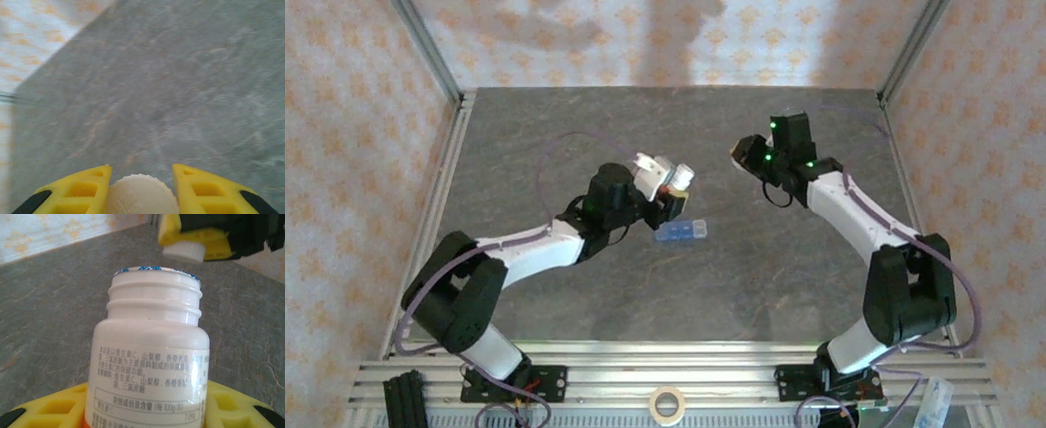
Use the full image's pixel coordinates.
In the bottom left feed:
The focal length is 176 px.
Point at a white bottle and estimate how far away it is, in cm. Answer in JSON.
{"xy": [151, 347], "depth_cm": 5.4}
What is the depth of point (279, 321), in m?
0.375
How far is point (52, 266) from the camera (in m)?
0.413
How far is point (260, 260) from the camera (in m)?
0.533
